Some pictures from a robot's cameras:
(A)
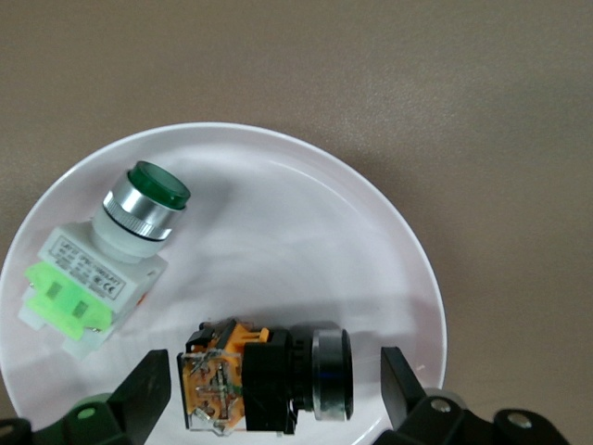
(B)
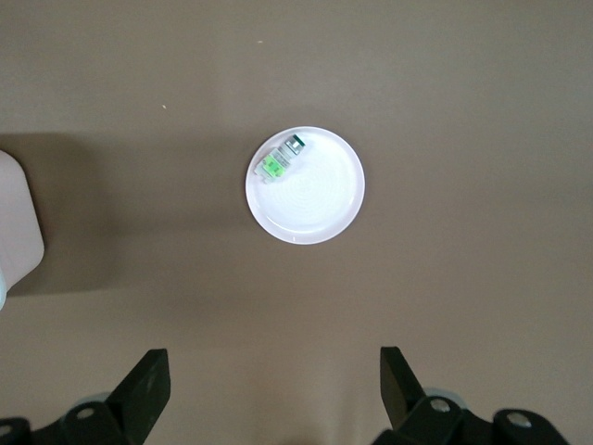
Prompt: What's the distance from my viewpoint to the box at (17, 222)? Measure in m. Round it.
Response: In this image, the depth of the box at (17, 222) is roughly 0.50 meters.

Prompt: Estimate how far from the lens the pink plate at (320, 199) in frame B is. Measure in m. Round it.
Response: Seen from the camera, the pink plate at (320, 199) in frame B lies at a depth of 0.58 meters.

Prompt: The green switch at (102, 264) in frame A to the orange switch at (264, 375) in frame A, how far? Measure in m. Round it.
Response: The estimated distance from the orange switch at (264, 375) in frame A to the green switch at (102, 264) in frame A is 0.07 meters.

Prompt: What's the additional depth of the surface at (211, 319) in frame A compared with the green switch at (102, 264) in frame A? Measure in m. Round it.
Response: The front-to-back separation from the green switch at (102, 264) in frame A back to the surface at (211, 319) in frame A is 0.03 meters.

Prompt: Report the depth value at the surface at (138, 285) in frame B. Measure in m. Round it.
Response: The depth of the surface at (138, 285) in frame B is 0.60 meters.

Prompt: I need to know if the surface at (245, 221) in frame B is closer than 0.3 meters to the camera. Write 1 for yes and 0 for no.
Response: 0

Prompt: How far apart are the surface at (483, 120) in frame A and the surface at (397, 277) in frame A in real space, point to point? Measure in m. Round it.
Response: The vector from the surface at (483, 120) in frame A to the surface at (397, 277) in frame A has a length of 0.07 meters.

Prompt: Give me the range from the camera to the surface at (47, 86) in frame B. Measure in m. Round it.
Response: The camera is separated from the surface at (47, 86) in frame B by 0.51 meters.

